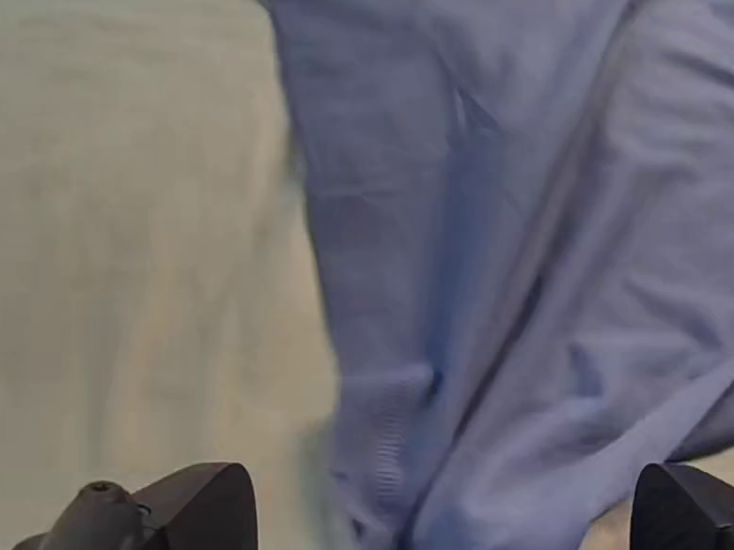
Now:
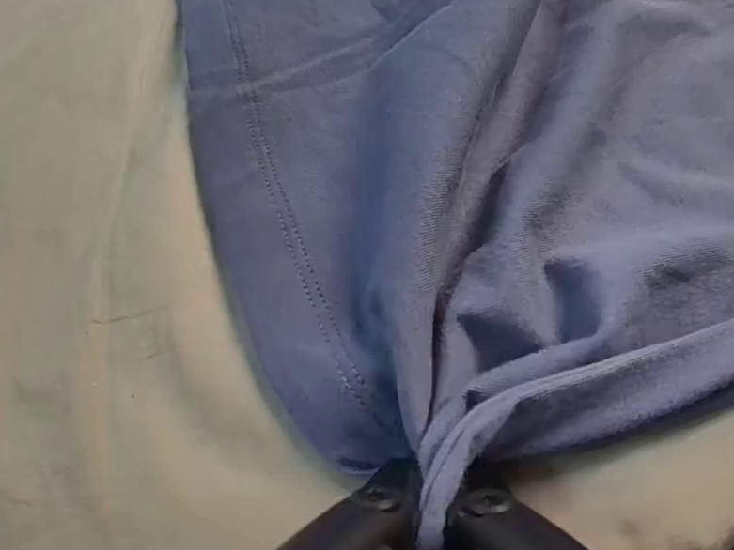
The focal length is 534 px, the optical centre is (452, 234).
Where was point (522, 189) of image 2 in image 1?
[551, 295]
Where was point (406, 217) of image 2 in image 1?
[470, 301]
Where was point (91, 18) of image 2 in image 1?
[214, 111]
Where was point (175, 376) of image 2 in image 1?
[292, 394]
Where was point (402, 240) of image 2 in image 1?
[467, 316]
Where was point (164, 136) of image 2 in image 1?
[286, 221]
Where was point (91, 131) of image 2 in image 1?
[222, 207]
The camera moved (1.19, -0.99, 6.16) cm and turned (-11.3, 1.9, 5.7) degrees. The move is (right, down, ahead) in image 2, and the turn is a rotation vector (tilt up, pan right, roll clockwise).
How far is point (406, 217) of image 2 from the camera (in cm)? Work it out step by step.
Same point in image 1: (470, 301)
Lens distortion: small
With the camera's turn undone = (470, 301) rotated by (11.3, -1.9, -5.7) degrees = (454, 194)
Parallax in x = 454 - 406 = 48 px
Pixels from centre = 454 - 452 = 2 px
Depth = (focal length * move right - pixels from centre * move ahead) / parallax = (534 * 1.19 - 2 * 6.16) / 48 = (635.46 - 12.32) / 48 = 623.14 / 48 = 13.0 cm
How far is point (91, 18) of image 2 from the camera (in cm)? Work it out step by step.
Same point in image 1: (214, 111)
Lens distortion: too large to triangulate
Estimated depth: about 19.3 cm
